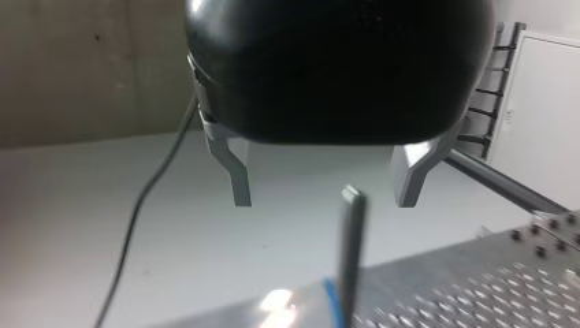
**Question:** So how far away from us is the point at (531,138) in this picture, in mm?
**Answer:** About 1747 millimetres from the camera.

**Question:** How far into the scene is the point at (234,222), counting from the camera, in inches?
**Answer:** Estimated at 66.0 inches.

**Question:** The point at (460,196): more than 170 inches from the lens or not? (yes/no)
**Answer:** No

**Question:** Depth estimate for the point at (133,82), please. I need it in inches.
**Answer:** About 92.0 inches.

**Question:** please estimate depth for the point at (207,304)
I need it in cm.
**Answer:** Around 128.2 centimetres.

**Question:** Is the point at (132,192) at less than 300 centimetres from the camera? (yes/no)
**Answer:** Yes

